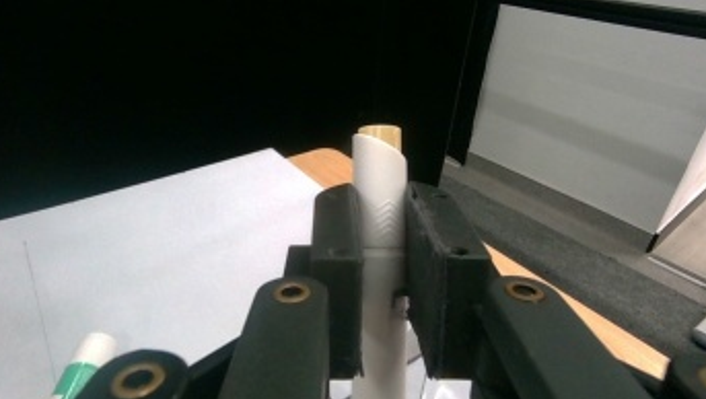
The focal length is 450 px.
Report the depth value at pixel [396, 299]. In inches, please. 3.6 in.
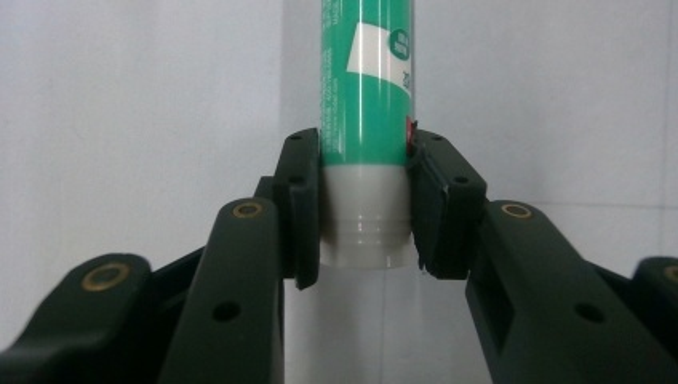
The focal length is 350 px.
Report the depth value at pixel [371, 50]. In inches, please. 3.2 in.
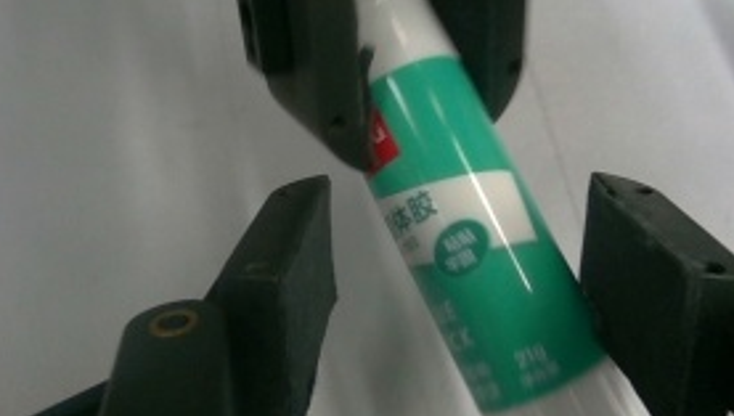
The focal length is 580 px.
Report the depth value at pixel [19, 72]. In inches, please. 5.8 in.
